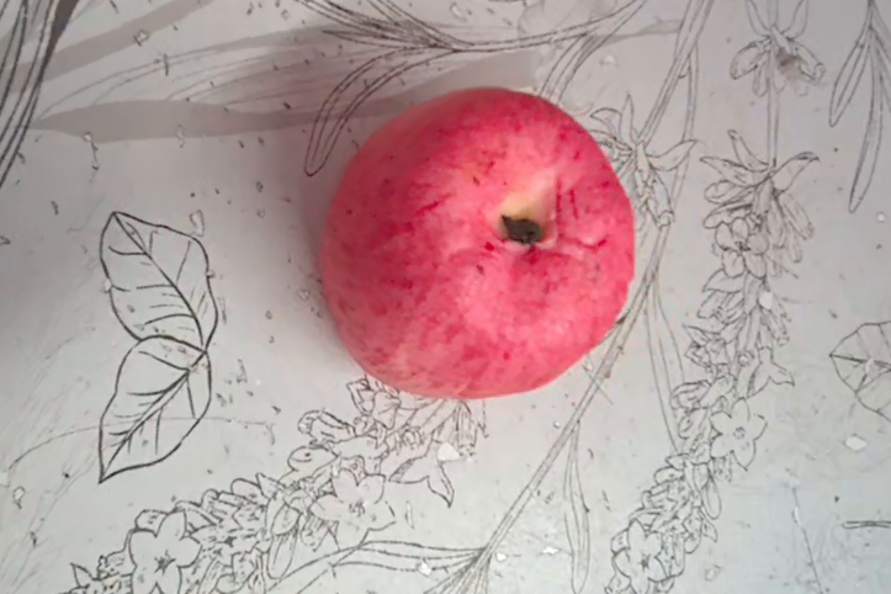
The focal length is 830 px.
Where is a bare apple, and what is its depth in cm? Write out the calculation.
Pixel: (480, 245)
Opposite edges: (333, 320), (618, 177)
Apparent size = √((618 − 333)² + (320 − 177)²) = 319 px
Actual size ≈ 7.4 cm
Distance from the camera = focal length × actual size / apparent size = 830 × 7.4 / 319 = 19.3 cm
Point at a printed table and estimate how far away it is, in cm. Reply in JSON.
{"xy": [466, 553], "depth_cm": 23.9}
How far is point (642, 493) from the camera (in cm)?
25.7
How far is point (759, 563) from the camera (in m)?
0.265
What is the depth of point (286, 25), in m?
0.245
